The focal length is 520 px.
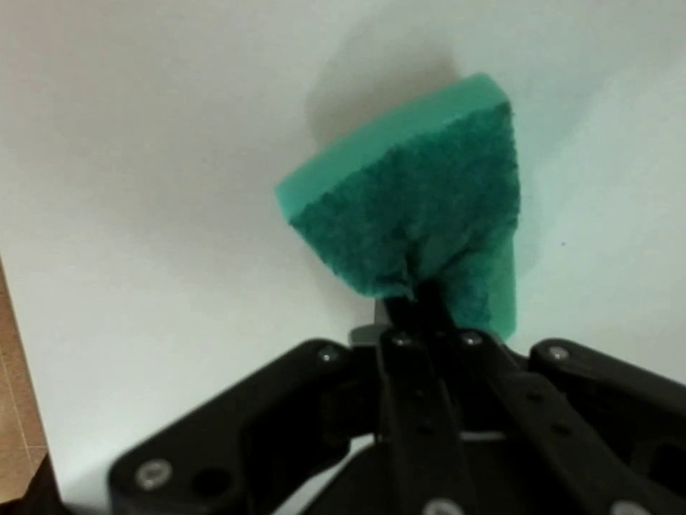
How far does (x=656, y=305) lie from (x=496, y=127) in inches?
4.10

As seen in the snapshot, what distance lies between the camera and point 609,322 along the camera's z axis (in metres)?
0.195

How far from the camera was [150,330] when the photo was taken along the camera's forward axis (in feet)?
0.586

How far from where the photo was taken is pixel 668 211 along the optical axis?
177mm

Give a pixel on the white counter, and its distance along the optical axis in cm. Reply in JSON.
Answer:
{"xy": [147, 250], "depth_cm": 16.5}

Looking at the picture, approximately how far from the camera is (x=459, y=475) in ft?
0.251

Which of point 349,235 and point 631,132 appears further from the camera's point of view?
point 631,132

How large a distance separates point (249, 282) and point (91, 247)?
52 mm

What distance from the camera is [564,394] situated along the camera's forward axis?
11.8 centimetres

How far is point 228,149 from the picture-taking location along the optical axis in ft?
0.505

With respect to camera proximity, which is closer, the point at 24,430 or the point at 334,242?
the point at 334,242

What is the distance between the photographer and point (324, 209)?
0.139 metres

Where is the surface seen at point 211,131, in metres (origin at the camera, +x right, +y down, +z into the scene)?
(-0.038, -0.037, 0.151)

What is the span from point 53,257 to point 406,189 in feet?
0.373

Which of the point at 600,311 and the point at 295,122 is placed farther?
the point at 600,311

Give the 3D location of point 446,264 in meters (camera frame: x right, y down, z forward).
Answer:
(0.030, 0.002, 0.156)

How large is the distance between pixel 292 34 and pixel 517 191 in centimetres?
7.5

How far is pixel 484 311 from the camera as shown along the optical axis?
0.541 ft
